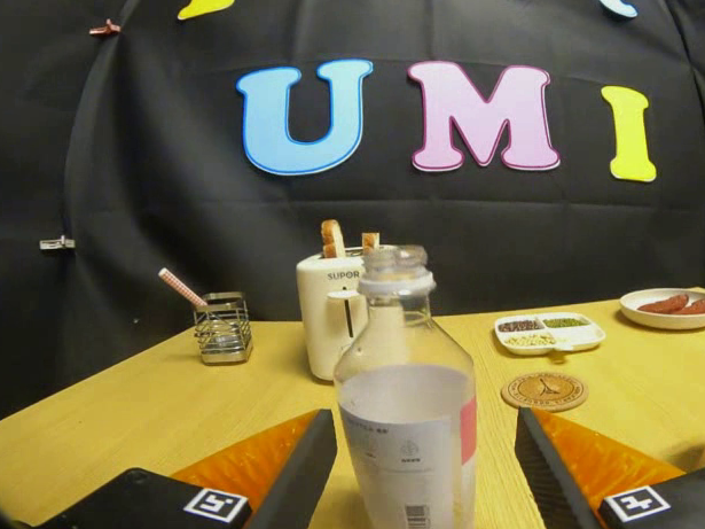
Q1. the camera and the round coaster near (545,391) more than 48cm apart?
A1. Nope

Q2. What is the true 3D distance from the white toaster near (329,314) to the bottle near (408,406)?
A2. Straight line: 28.5cm.

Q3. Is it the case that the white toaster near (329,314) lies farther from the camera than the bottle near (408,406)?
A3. Yep

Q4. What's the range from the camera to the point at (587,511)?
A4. Maybe 6.0cm.

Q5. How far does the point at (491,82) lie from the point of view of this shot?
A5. 72.8cm from the camera.

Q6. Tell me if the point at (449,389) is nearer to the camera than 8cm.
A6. Nope

